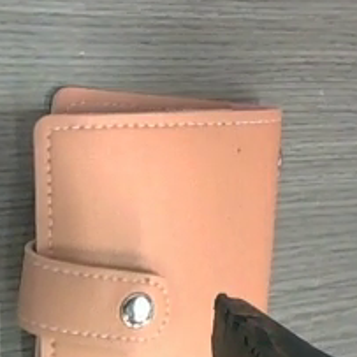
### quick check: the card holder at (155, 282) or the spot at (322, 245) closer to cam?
The card holder at (155, 282) is nearer.

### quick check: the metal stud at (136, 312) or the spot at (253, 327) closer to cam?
The spot at (253, 327) is nearer.

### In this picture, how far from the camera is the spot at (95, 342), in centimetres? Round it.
About 18 centimetres from the camera.

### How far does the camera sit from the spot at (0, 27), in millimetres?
The depth is 183 millimetres.

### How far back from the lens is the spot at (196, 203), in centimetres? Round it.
Its depth is about 20 centimetres.

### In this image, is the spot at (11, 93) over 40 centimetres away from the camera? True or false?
false

